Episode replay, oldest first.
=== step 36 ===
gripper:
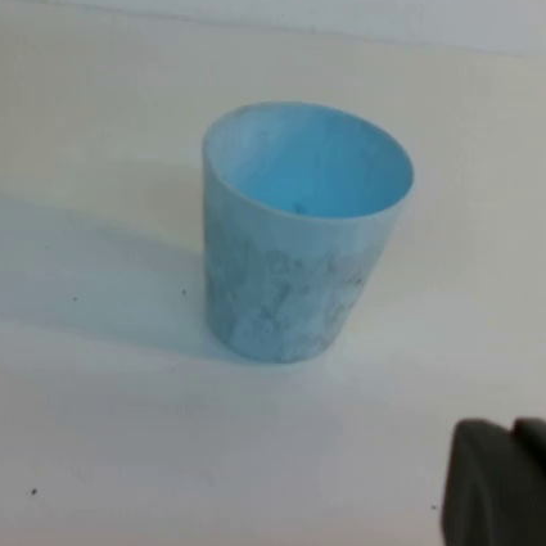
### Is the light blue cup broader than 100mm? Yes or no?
no

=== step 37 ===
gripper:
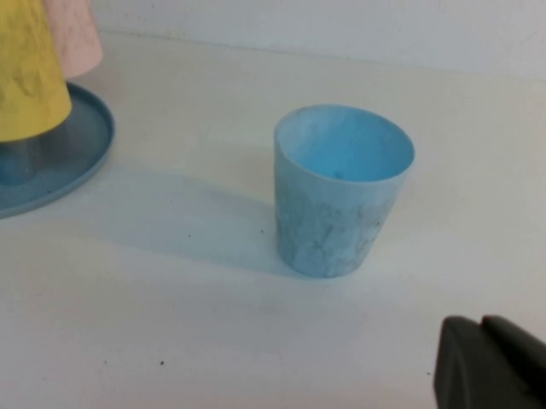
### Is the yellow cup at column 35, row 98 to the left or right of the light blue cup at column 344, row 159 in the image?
left

